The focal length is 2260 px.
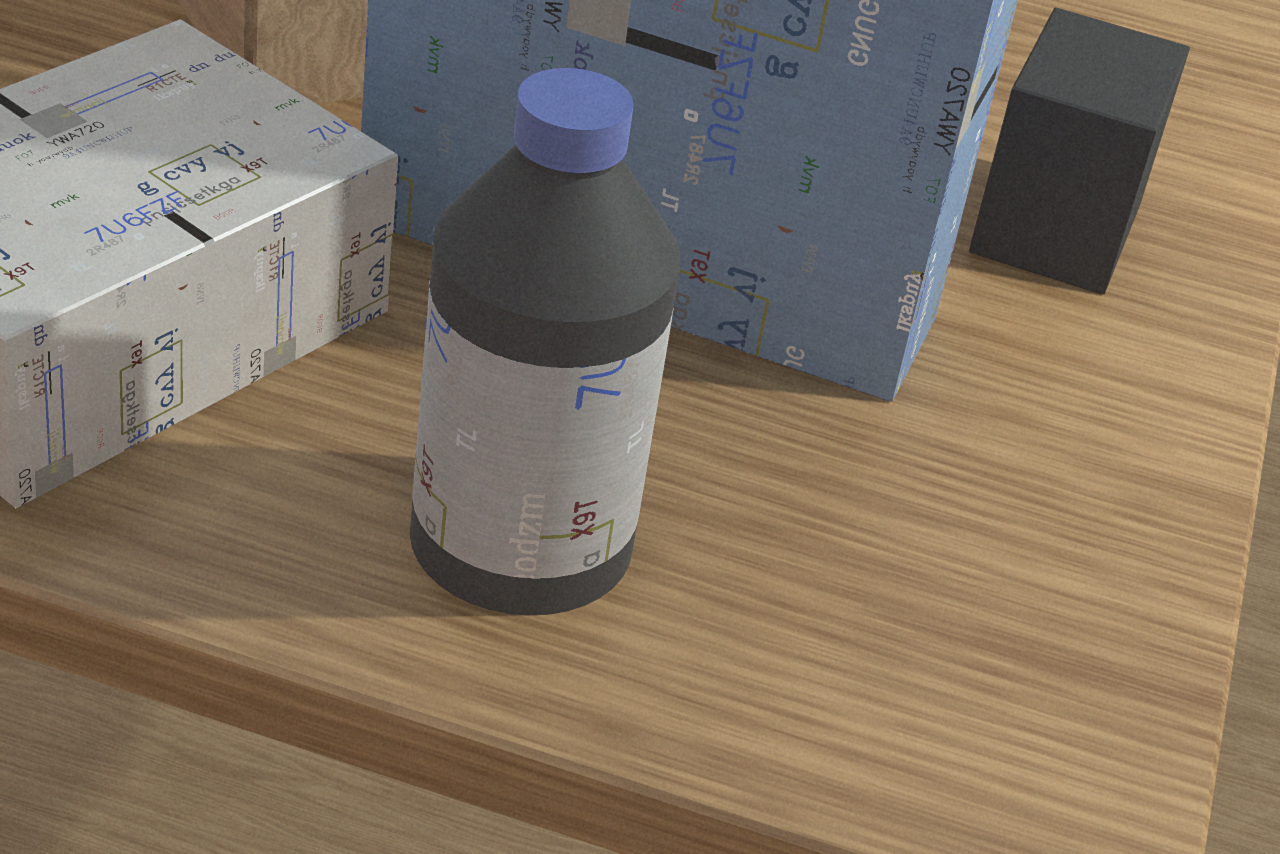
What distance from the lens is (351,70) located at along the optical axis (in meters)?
0.850

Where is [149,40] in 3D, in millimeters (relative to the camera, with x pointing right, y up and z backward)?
(-163, 129, -751)

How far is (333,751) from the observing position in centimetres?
63.9

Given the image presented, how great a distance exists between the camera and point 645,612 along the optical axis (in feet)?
2.174

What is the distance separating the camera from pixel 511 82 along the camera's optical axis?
738 mm

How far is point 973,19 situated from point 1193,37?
0.351 metres

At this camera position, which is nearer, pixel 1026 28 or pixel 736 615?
pixel 736 615

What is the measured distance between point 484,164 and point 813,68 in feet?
0.419

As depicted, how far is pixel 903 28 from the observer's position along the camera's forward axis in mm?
674

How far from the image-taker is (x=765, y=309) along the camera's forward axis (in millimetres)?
752

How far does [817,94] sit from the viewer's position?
0.698m

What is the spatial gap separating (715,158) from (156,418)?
0.194 m

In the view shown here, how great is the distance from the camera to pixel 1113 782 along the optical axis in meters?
0.633

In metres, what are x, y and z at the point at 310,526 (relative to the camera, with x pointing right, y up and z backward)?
(-0.098, -0.030, -0.673)

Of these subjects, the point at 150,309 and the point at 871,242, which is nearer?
the point at 150,309

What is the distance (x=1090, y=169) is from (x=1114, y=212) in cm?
1.8

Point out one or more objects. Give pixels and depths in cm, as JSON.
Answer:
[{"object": "bottle", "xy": [543, 359], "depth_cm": 59.6}]

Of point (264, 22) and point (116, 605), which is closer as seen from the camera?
point (116, 605)
